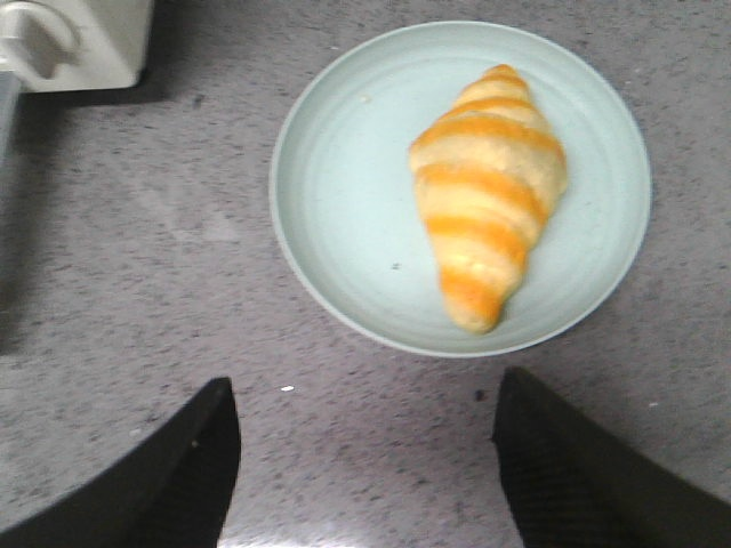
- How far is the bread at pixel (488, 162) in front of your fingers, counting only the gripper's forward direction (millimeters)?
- 178 millimeters
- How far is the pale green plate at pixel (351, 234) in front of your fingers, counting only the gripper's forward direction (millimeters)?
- 204 millimeters
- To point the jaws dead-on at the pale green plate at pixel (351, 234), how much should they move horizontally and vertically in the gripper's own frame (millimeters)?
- 8 millimeters left, then 26 millimeters down
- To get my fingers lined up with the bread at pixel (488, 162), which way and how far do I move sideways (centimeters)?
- 6.1 centimeters right
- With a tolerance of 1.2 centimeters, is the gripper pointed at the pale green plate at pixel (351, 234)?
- No
